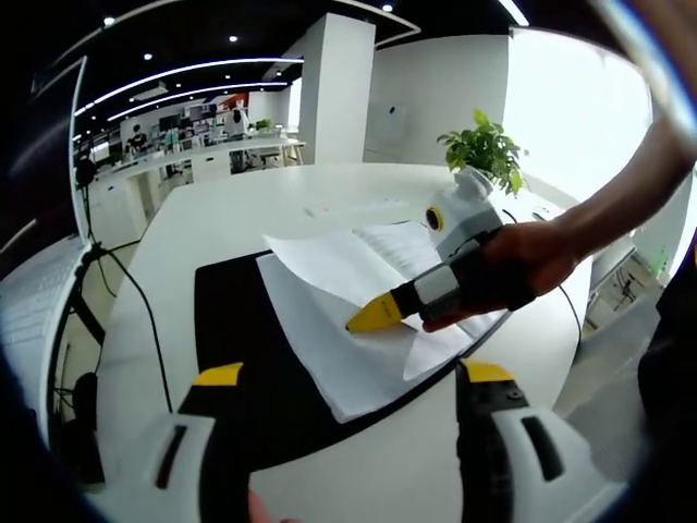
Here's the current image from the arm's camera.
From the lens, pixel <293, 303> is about 0.29 m away.
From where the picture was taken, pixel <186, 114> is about 3.16 m away.
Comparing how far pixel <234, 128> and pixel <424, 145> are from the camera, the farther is pixel <234, 128>.
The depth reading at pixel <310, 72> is 2.17 m.
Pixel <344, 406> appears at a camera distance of 0.18 m.
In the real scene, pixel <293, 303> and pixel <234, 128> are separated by 4.60 m, point to point.
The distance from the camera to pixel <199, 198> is 0.62 m.
